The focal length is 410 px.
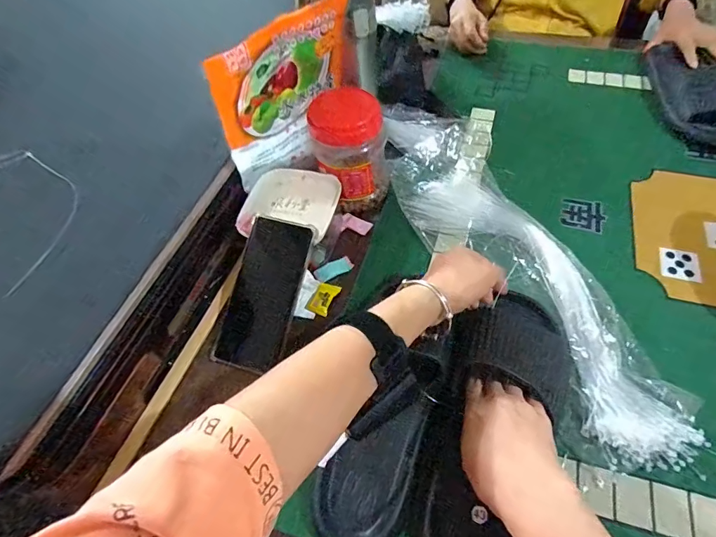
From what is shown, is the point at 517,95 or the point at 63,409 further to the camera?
the point at 517,95

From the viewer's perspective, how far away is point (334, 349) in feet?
0.89

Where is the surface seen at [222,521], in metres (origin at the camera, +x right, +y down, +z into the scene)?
(-0.063, 0.119, 0.200)

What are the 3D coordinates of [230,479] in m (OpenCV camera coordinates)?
(-0.061, 0.103, 0.206)

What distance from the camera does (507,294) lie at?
1.455ft

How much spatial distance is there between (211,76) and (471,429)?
379mm

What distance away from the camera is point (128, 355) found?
0.41 meters

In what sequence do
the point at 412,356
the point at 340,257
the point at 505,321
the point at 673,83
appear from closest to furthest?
1. the point at 412,356
2. the point at 505,321
3. the point at 340,257
4. the point at 673,83

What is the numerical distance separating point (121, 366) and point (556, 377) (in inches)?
16.47

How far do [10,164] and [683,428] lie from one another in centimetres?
77.9

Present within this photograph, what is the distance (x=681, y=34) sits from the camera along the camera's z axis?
680 millimetres

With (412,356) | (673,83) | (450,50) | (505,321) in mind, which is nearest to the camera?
(412,356)

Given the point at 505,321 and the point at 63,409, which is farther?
the point at 505,321

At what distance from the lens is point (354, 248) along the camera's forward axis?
1.737ft

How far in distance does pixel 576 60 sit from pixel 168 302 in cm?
76.8

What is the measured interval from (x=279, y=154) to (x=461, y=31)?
1.525 feet

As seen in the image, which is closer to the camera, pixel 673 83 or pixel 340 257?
pixel 340 257

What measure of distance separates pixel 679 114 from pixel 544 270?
1.216 ft

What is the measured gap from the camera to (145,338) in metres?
0.42

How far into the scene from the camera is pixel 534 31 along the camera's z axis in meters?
0.84

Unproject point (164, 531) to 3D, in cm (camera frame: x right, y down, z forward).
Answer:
(-8.0, 11.0, 18.0)

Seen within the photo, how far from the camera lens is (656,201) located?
1.661 ft

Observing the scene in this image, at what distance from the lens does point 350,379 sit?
0.27 meters
